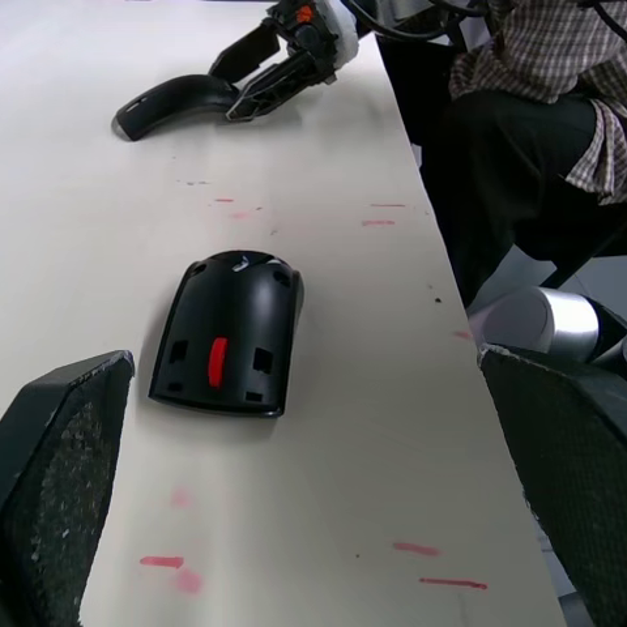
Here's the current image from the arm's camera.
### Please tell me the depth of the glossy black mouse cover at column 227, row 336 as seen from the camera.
around 0.217 m

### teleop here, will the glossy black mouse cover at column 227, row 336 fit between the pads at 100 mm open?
yes

